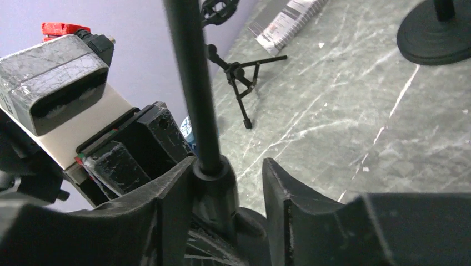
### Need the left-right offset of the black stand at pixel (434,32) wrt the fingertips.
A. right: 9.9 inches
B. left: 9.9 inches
A.

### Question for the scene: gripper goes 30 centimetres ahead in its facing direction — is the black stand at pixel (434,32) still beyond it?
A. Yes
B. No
B.

